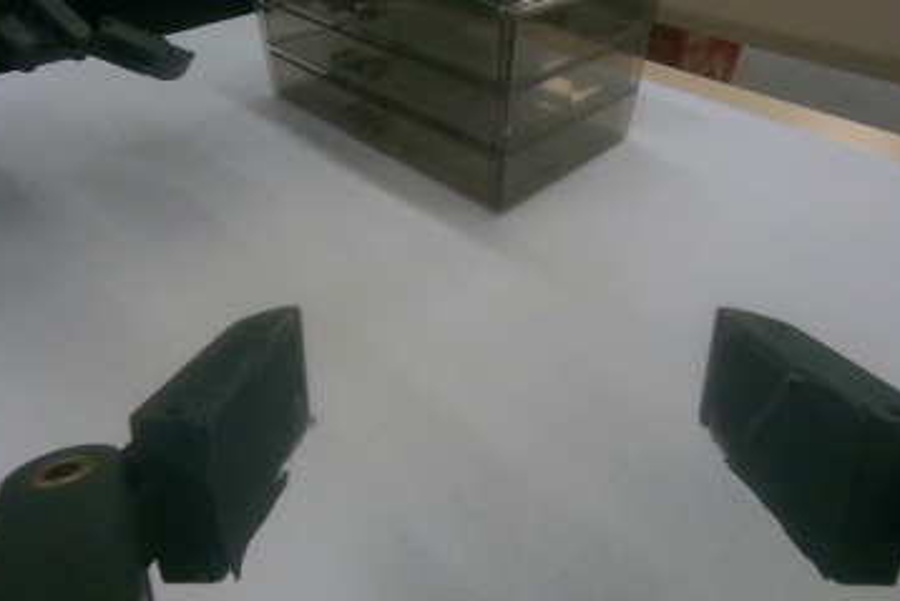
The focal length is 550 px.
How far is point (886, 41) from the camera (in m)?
1.393
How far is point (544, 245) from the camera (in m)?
0.290
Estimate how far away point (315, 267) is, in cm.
27.5
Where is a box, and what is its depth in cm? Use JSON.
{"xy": [466, 89], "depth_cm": 27.8}
